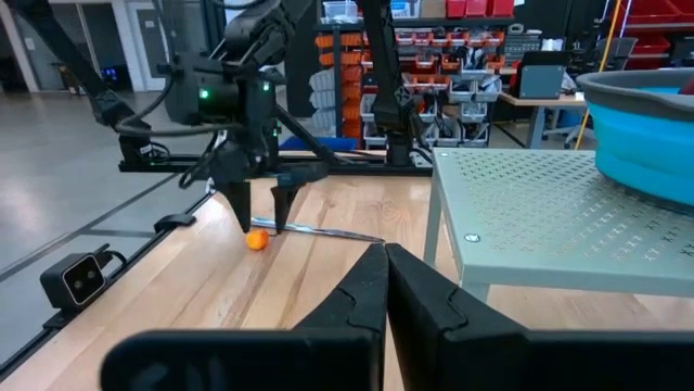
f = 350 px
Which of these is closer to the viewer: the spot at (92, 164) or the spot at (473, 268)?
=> The spot at (473, 268)
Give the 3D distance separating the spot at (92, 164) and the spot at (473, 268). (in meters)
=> 4.15 m
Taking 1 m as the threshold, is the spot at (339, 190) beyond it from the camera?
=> No
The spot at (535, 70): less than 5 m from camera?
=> Yes
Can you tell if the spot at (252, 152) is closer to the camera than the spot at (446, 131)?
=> Yes
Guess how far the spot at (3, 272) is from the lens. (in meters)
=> 1.83 m
